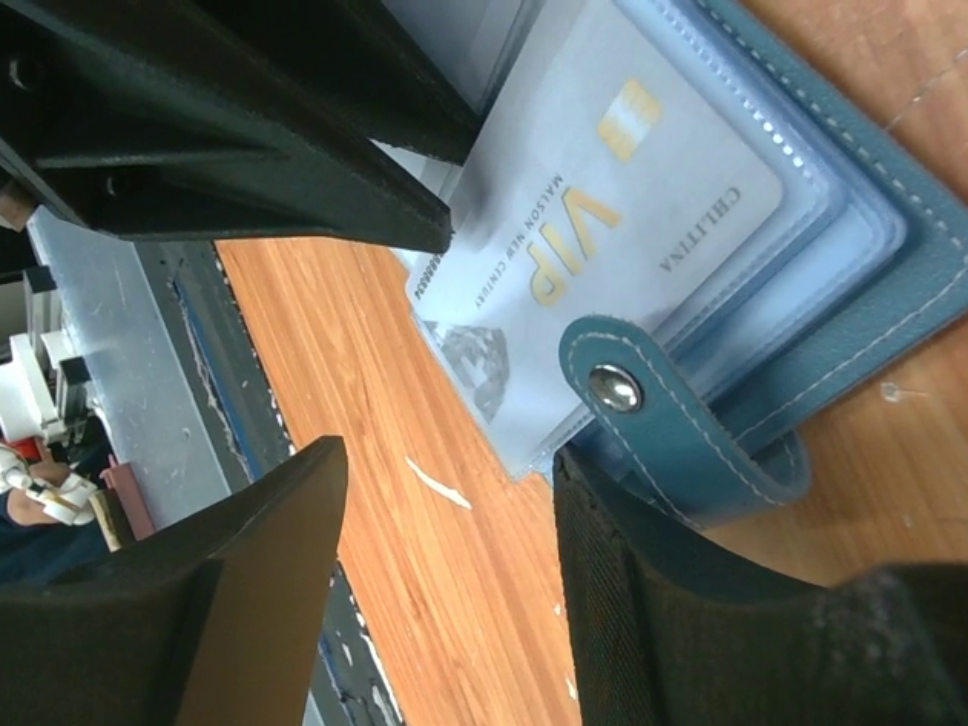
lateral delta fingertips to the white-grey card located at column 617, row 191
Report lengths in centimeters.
3.2 centimeters to the right, roughly.
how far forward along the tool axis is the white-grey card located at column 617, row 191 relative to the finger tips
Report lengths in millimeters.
Still 15 millimeters.
